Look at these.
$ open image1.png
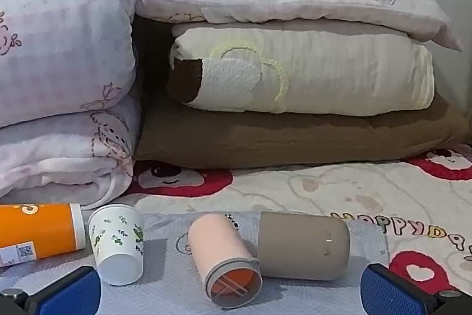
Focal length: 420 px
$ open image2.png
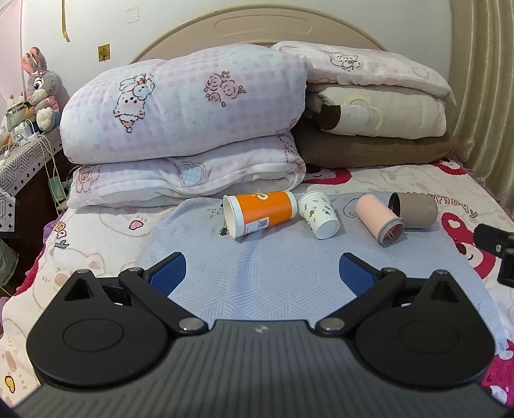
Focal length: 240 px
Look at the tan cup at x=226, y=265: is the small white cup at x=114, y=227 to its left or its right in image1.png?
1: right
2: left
2
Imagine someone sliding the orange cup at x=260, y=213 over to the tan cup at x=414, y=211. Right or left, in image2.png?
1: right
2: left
1
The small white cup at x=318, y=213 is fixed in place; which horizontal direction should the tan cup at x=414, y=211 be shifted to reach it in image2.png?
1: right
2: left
2
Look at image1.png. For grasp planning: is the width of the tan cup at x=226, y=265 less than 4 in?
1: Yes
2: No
1
